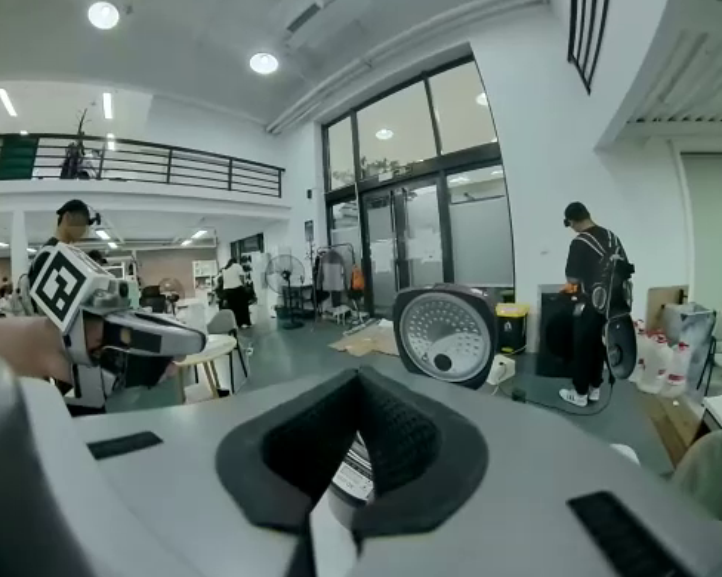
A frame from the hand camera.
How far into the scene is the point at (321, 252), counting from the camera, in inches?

approx. 164.7 inches

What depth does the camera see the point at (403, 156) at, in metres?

approx. 3.393 metres

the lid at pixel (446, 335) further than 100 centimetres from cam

nope

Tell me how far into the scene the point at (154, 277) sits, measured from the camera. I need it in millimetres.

approx. 4959 millimetres

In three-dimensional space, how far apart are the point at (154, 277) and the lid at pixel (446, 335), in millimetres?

approx. 7437 millimetres

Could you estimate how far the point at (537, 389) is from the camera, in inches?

approx. 65.5 inches

